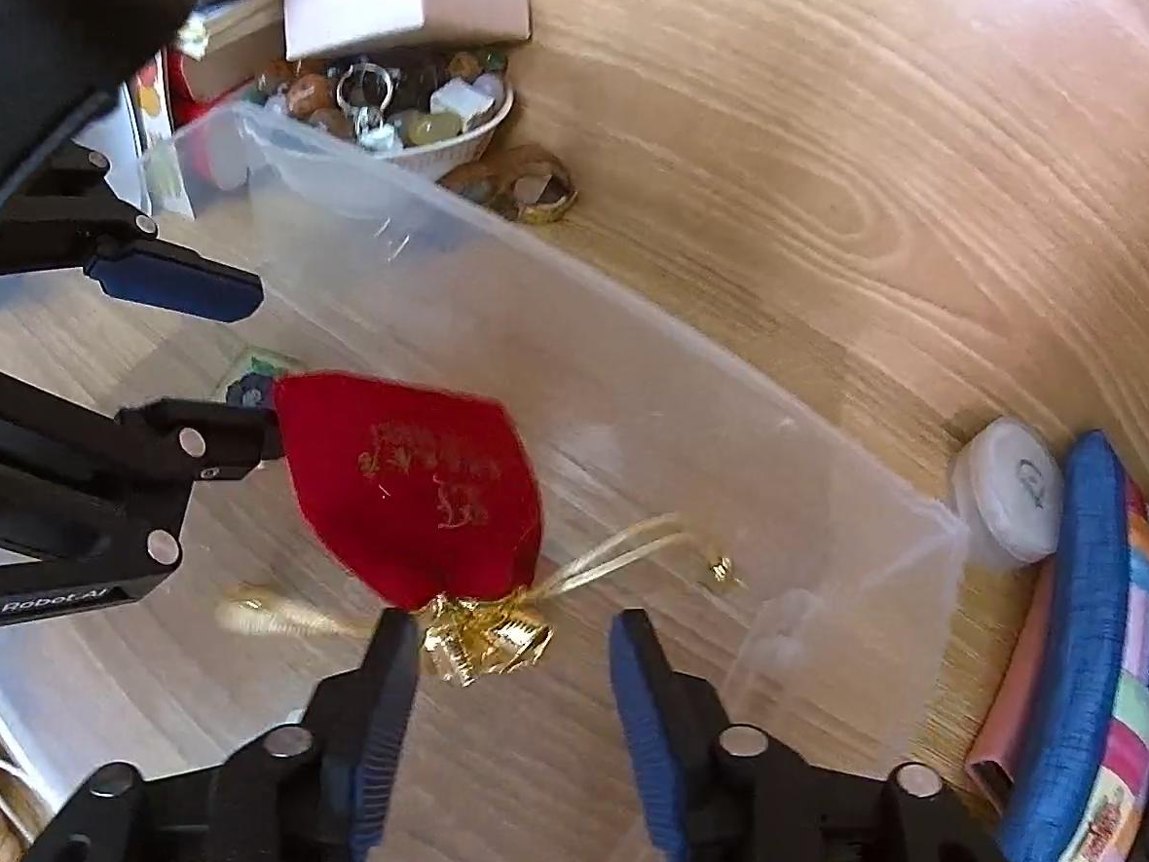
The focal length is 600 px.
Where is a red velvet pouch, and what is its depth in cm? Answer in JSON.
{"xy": [413, 486], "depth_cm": 14.5}
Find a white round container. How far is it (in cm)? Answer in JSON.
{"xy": [1008, 486], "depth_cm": 18.7}
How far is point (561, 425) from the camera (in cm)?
18.1
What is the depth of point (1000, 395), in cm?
20.1
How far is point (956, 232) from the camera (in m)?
0.169
